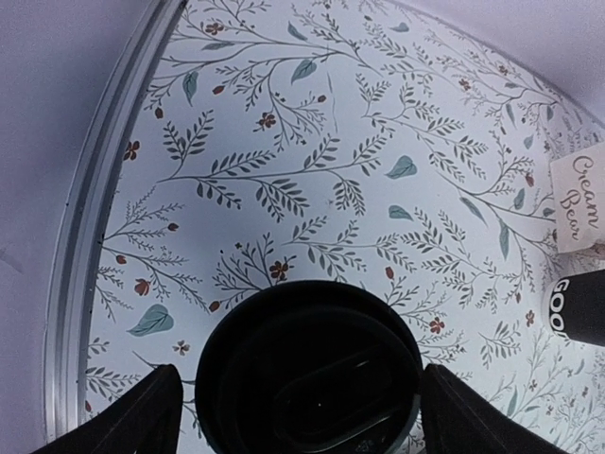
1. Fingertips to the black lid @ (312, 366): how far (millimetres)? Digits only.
7
